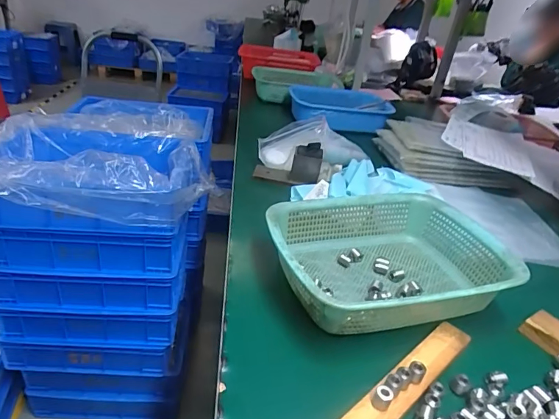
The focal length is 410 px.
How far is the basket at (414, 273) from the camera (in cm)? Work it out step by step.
Edge pixels: (287, 281), (523, 261)
Actual span ≈ 32.4 cm
Span in the image = sqrt((523 - 287)^2 + (281 - 261)^2) = 237 px
Distance = focal length * actual span / span in the image = 410 * 32.4 / 237 = 56.1 cm
